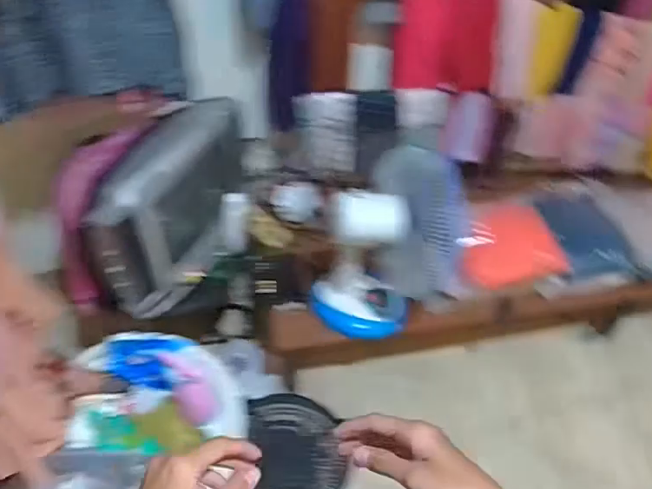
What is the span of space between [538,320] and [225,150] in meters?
1.13

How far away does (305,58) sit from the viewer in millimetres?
1383

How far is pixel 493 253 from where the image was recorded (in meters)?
1.57

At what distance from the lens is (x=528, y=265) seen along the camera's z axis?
1.57 meters

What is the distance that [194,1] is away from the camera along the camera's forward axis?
39.74 inches

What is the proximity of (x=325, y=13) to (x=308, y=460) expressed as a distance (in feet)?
3.46

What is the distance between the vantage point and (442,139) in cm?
154.5

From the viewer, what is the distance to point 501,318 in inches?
65.66

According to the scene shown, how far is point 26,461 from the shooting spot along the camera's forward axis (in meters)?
0.78

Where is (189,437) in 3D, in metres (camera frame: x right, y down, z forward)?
(-0.253, 0.356, 0.925)

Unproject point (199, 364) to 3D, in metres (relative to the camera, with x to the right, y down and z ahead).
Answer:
(-0.251, 0.236, 1.023)

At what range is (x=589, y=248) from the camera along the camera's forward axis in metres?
1.58

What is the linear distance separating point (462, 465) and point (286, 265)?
1.09 metres

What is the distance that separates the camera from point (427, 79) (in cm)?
145.4

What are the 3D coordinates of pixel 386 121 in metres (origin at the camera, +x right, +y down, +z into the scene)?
(0.179, -0.356, 1.507)
